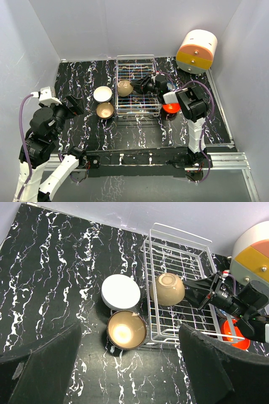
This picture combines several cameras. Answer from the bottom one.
forward gap from the fingertips along the gripper's axis to the dark bowl at [127, 330] ... 7 inches
